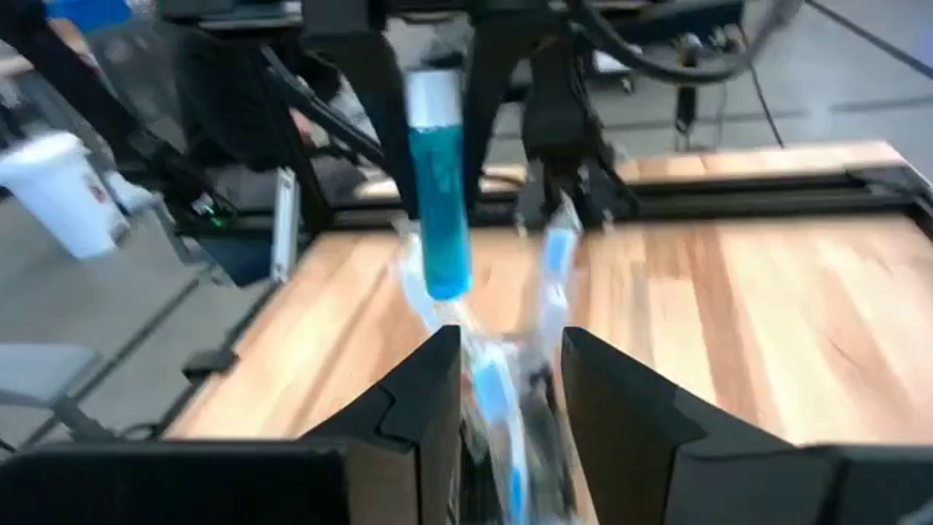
**Question:** How far sideways, vertically and forward or back is the blue bottle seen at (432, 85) from the tool tip? Use m. Reply in plain English.
**Answer:** Go 0.023 meters to the left, 0.056 meters up and 0.089 meters forward.

